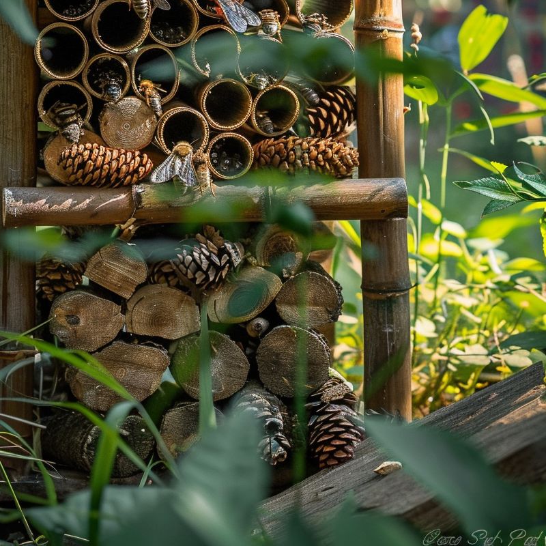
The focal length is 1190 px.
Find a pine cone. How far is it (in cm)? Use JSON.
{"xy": [307, 155], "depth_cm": 55.7}
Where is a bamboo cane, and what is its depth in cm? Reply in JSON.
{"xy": [379, 115], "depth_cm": 56.8}
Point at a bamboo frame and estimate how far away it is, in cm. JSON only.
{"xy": [151, 199], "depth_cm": 54.3}
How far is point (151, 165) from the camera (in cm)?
55.4
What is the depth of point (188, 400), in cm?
56.1
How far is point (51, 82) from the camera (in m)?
0.552
